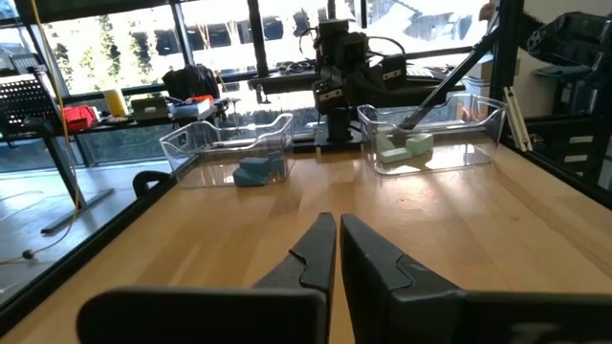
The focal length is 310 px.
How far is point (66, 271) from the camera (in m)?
0.394
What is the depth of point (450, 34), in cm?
277.0
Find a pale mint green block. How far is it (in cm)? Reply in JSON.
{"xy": [419, 143], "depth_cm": 63.3}
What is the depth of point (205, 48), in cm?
273.3
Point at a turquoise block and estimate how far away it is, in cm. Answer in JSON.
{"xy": [245, 178], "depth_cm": 61.0}
